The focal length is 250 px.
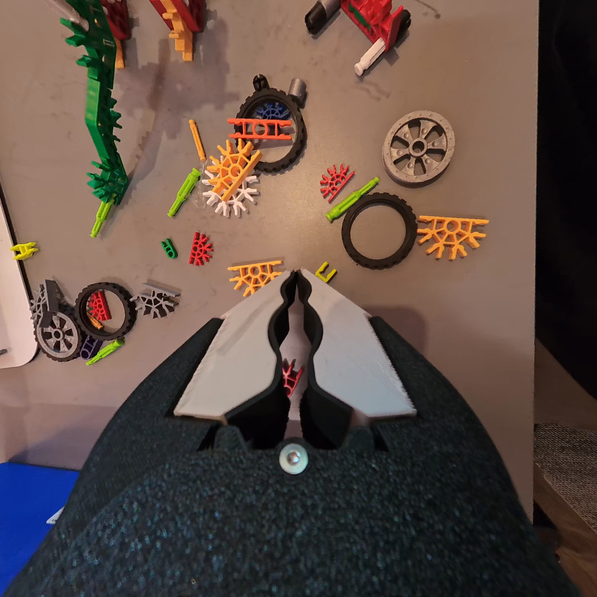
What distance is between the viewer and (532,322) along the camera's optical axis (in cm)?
15.1

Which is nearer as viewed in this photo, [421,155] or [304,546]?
[304,546]

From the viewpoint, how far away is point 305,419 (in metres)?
0.182

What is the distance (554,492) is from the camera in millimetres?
528

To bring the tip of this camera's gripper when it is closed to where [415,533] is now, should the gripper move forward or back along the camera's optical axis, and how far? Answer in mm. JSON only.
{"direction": "back", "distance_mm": 110}

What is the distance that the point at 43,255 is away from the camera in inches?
7.83

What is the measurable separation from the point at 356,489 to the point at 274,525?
16mm

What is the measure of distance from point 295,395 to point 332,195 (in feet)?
0.453

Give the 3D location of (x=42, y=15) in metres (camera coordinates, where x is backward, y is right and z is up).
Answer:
(-0.173, -0.177, 0.195)

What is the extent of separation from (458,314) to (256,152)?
0.166m

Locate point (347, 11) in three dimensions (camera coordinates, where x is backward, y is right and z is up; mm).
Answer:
(-143, 28, 164)

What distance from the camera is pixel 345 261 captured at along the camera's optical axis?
16.4 cm

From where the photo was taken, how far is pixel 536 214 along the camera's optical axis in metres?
0.153

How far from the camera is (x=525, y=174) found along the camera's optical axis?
142mm

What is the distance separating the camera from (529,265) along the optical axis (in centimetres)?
14.7

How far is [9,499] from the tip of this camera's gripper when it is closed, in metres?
0.279

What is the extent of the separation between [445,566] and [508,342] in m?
0.158

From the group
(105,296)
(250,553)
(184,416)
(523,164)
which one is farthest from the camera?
(105,296)

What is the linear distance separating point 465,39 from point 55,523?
0.247 meters

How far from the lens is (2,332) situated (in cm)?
21.1

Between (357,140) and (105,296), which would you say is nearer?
(357,140)

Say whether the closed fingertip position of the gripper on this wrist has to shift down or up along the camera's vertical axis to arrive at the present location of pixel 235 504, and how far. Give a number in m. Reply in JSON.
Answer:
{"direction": "down", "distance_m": 0.052}

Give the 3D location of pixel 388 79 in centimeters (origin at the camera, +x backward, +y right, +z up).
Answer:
(-14.6, 5.3, 12.8)

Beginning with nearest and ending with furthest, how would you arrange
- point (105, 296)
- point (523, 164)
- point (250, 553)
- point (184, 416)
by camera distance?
point (250, 553), point (184, 416), point (523, 164), point (105, 296)

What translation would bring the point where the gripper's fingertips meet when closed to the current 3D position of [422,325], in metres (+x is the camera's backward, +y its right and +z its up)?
(-0.010, 0.080, -0.033)

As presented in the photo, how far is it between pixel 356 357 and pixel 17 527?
26.1cm

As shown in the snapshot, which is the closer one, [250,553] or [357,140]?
[250,553]
